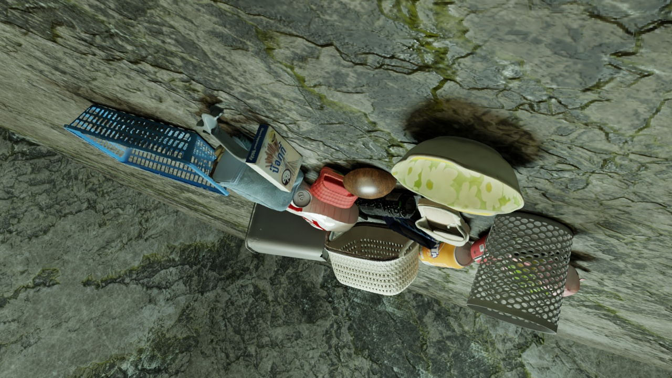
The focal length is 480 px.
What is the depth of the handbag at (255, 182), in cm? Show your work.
Edge pixels: (218, 156), (293, 197)
Actual span across the view ≈ 18.5 cm
Span in the image = sqrt((293 - 218)^2 + (197 - 156)^2) = 85 px
Distance from the camera = focal length * actual span / span in the image = 480 * 18.5 / 85 = 104.5 cm
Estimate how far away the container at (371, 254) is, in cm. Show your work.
Edge pixels: (325, 249), (418, 249)
Actual span across the view ≈ 24.6 cm
Span in the image = 418 - 325 = 93 px
Distance from the camera = focal length * actual span / span in the image = 480 * 24.6 / 93 = 127.0 cm
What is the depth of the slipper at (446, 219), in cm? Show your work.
Edge pixels: (417, 209), (470, 229)
Actual span across the view ≈ 12.2 cm
Span in the image = sqrt((470 - 417)^2 + (229 - 209)^2) = 57 px
Distance from the camera = focal length * actual span / span in the image = 480 * 12.2 / 57 = 102.7 cm
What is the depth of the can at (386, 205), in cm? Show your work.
Edge pixels: (356, 201), (416, 205)
Actual span across the view ≈ 12.9 cm
Span in the image = sqrt((416 - 356)^2 + (205 - 201)^2) = 60 px
Distance from the camera = focal length * actual span / span in the image = 480 * 12.9 / 60 = 103.2 cm
